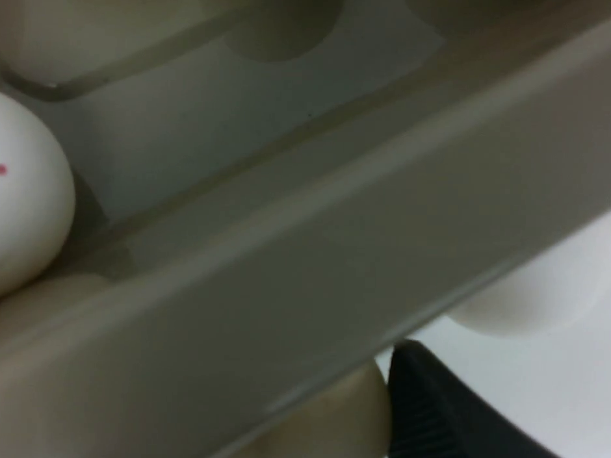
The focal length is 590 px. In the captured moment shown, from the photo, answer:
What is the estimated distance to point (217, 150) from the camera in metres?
0.14

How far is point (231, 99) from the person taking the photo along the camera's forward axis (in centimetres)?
14.3

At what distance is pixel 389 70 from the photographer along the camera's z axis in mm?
156

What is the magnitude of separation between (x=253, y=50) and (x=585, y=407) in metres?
0.12

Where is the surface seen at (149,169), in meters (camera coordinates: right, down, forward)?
(-0.036, -0.014, 0.136)

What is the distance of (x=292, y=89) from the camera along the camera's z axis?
147mm

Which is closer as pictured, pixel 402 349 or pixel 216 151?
pixel 402 349

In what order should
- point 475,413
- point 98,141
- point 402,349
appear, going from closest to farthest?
point 475,413, point 402,349, point 98,141

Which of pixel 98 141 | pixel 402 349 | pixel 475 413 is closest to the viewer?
pixel 475 413

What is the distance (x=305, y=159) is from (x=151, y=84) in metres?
0.04

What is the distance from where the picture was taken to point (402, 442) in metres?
0.10

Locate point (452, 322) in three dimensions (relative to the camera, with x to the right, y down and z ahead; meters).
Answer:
(0.035, 0.023, 0.144)

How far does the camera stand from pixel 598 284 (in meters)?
0.15

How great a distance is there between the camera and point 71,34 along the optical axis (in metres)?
0.13

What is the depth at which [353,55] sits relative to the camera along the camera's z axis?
0.502 ft

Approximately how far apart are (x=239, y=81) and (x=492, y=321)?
8.5 cm

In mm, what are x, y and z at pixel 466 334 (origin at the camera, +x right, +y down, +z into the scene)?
(39, 26, 144)

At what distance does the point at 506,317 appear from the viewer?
143mm

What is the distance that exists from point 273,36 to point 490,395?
4.05 inches

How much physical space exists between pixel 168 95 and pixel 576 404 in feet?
0.41

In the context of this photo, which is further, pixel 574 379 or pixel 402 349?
pixel 574 379

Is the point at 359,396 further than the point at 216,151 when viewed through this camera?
No

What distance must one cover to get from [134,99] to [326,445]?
0.09 metres
